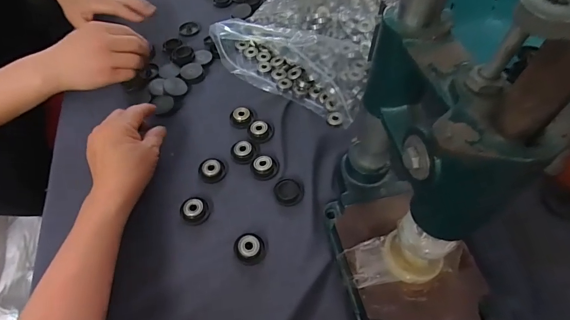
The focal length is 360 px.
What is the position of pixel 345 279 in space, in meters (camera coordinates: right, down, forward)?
(0.057, 0.114, 0.349)

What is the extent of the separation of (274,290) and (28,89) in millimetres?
387

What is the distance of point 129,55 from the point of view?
43.5 cm

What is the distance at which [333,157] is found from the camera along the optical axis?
429 mm

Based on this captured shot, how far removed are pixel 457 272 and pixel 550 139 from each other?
0.616ft

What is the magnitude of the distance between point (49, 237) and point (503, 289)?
0.471 m

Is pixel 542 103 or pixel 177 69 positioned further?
pixel 177 69

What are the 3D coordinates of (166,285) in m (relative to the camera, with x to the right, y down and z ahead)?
(-0.120, 0.126, 0.354)

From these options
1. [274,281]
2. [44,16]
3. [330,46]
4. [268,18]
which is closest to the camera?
[274,281]

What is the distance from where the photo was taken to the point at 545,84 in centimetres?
15.5

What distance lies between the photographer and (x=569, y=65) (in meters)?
0.146

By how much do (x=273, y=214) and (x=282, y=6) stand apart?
35.3cm

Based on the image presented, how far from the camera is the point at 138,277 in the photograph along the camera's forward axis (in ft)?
1.173

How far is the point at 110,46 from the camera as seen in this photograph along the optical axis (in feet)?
1.363

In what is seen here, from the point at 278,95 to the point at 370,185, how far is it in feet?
0.602

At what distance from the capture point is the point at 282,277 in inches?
13.96

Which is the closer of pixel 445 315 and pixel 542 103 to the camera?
pixel 542 103

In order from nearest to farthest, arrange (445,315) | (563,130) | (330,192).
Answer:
1. (563,130)
2. (445,315)
3. (330,192)

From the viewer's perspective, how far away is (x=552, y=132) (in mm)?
181

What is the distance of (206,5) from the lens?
0.619m

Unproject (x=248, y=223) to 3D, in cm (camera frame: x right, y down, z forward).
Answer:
(-4.1, 7.0, 39.1)

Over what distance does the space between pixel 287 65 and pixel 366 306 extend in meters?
0.336

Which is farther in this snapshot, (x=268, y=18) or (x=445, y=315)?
(x=268, y=18)
